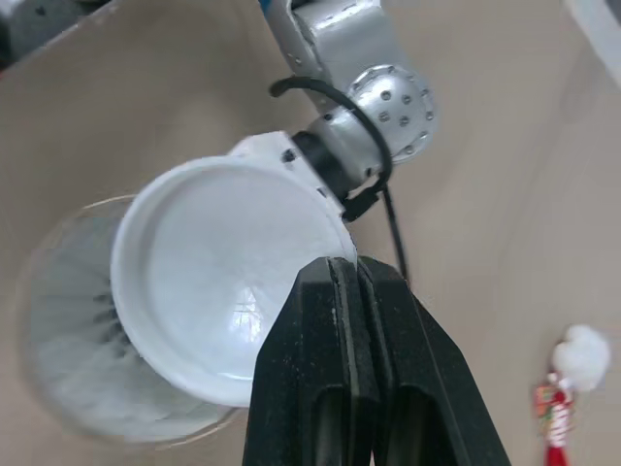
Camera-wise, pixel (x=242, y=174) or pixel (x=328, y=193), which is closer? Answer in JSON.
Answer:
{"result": "pixel (x=242, y=174)"}
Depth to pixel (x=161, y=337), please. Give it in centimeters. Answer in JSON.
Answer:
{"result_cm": 10.4}
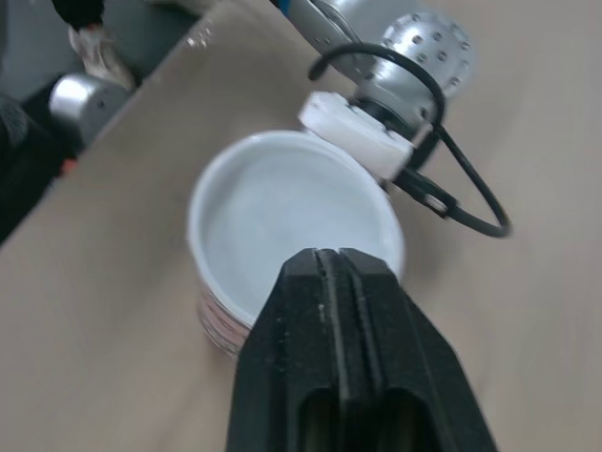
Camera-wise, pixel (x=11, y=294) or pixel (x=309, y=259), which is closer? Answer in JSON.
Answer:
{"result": "pixel (x=309, y=259)"}
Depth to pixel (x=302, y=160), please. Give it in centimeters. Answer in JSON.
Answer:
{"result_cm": 13.6}
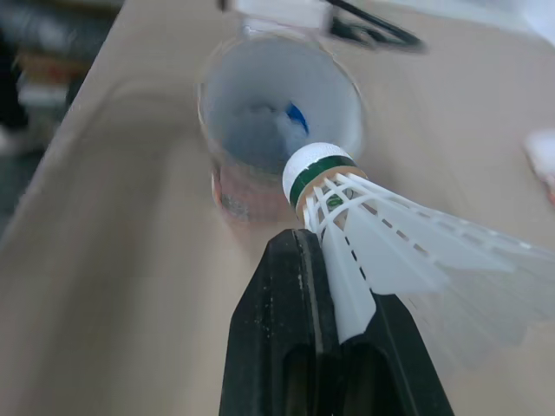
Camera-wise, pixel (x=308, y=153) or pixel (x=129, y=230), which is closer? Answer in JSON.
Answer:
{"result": "pixel (x=308, y=153)"}
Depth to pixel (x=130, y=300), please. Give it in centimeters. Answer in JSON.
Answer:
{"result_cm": 20.1}
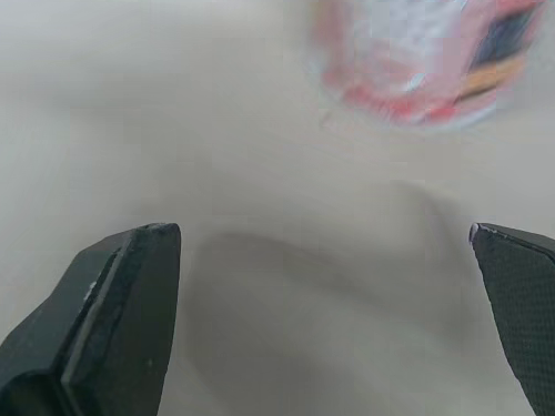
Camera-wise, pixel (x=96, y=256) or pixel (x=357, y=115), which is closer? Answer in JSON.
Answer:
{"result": "pixel (x=96, y=256)"}
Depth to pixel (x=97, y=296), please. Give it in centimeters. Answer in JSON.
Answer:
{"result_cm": 6.5}
